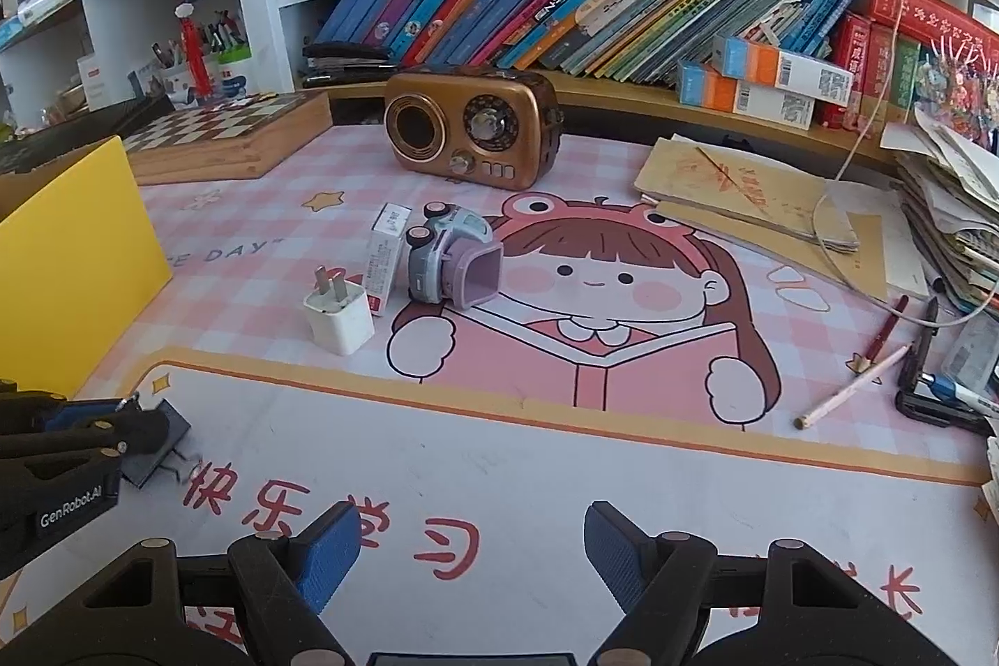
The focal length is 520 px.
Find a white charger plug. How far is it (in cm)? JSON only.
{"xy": [340, 317], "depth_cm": 25.0}
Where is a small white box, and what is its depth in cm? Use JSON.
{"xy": [384, 259], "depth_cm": 25.5}
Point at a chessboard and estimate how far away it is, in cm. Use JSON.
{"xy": [224, 129], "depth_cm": 44.0}
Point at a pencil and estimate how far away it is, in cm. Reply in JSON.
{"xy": [852, 388], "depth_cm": 22.3}
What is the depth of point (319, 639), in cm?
6.1
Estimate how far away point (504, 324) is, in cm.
27.4
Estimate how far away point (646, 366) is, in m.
0.248
